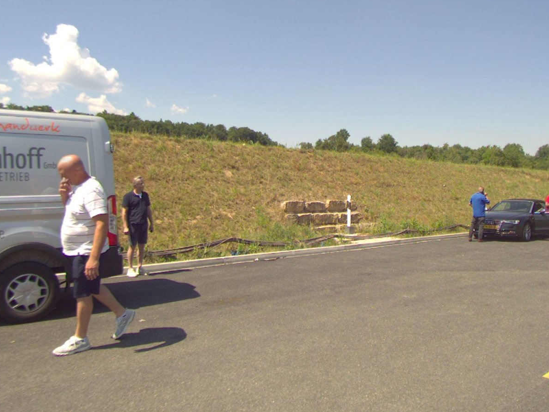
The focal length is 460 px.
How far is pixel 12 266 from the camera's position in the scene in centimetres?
548

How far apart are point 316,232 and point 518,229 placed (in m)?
6.65

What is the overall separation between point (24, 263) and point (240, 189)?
9.56m

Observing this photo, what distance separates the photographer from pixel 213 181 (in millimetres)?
14710

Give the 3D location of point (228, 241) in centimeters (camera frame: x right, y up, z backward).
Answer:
(-118, -88, -1201)

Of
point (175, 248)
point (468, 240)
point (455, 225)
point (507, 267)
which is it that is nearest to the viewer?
point (507, 267)

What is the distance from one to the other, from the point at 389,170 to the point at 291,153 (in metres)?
5.48

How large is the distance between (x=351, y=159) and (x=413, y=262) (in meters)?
11.4

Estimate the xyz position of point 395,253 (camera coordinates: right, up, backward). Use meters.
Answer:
(3.04, -1.15, -11.39)

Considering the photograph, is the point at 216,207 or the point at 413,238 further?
the point at 413,238

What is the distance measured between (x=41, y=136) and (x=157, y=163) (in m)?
8.49

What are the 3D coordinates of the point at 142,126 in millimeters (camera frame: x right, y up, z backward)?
(-4361, 2538, -15221)

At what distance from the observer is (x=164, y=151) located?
48.7ft

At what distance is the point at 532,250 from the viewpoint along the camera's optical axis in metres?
12.0

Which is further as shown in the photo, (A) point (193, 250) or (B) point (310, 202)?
(B) point (310, 202)

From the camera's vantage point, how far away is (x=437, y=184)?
22432mm

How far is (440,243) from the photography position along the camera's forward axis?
13.8m

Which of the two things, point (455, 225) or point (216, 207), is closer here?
point (216, 207)

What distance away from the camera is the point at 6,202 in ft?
17.7

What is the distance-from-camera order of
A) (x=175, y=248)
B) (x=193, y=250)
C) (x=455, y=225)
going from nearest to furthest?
1. (x=193, y=250)
2. (x=175, y=248)
3. (x=455, y=225)

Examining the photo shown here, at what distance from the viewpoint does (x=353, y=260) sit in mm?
10338

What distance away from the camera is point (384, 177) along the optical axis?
20.5 meters

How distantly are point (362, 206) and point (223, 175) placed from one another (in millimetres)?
5725
